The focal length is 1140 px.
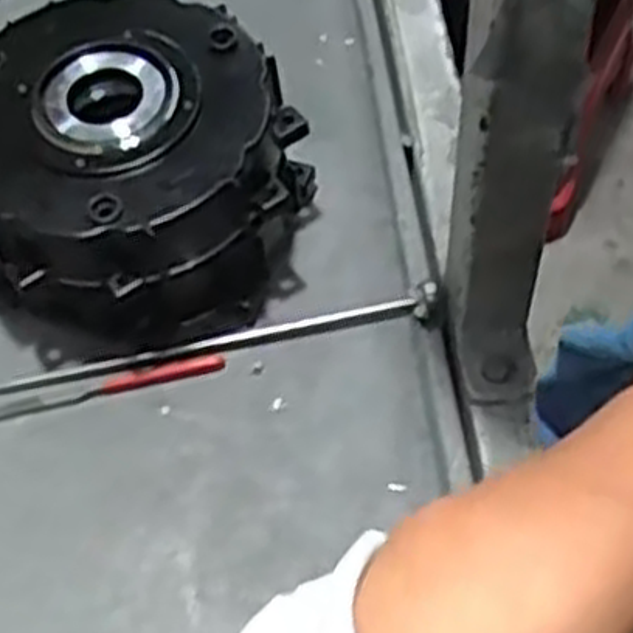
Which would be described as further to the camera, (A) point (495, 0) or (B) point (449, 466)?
(B) point (449, 466)

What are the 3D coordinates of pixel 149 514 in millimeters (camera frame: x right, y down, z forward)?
(-84, 100, 582)

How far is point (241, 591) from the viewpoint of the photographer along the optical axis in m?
0.550

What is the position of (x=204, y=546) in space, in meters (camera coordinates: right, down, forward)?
(-0.055, 0.114, 0.569)

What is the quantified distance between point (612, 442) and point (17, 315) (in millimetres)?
455

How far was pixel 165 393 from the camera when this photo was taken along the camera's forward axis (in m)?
0.615

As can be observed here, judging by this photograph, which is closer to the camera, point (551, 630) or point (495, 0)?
point (551, 630)

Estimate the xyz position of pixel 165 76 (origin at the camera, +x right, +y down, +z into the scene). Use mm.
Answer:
(-78, -125, 602)

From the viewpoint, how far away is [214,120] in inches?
23.09

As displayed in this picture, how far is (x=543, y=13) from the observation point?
1.377ft

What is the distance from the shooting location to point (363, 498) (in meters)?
0.578

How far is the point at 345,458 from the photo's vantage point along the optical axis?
1.937ft

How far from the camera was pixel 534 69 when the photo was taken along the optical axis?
1.438 feet

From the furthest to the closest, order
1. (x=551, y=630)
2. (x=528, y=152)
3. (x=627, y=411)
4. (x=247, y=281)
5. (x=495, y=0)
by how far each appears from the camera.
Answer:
(x=247, y=281), (x=528, y=152), (x=495, y=0), (x=627, y=411), (x=551, y=630)

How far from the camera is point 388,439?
59.3 cm

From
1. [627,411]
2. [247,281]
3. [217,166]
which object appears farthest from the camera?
[247,281]

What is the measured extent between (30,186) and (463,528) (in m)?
0.399

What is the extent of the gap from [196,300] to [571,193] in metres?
0.988

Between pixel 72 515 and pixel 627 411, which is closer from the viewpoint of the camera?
pixel 627 411

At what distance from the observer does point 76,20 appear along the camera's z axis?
24.88 inches

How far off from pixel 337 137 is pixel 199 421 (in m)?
0.205

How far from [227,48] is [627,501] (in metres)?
0.436

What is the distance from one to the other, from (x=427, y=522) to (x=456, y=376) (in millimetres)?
376
